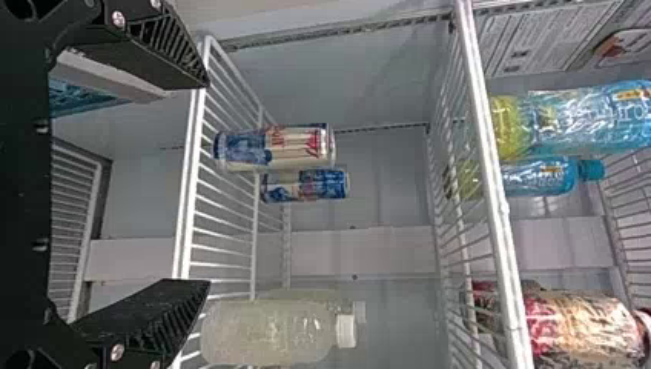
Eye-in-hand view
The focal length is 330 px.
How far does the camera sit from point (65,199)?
around 689 millimeters
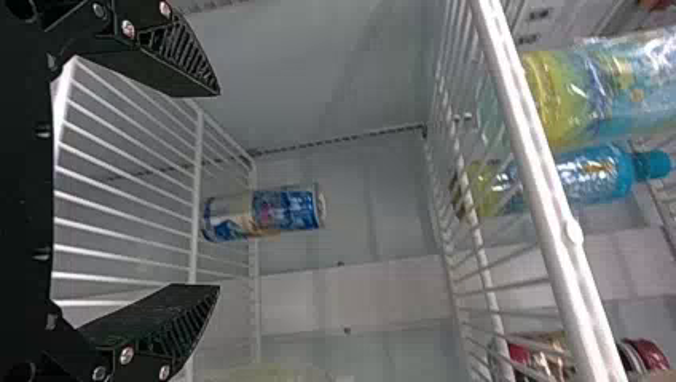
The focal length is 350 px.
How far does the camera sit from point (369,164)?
around 560 millimeters
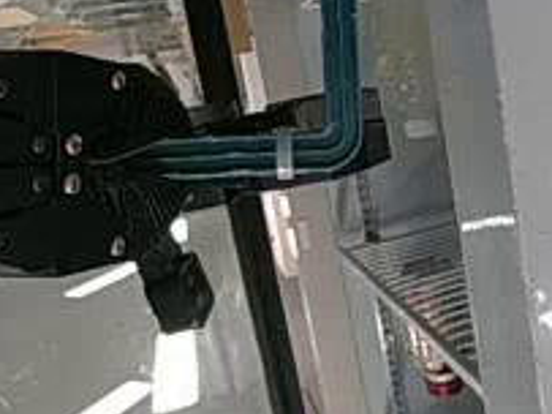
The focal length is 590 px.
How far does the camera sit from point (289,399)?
around 750 millimeters
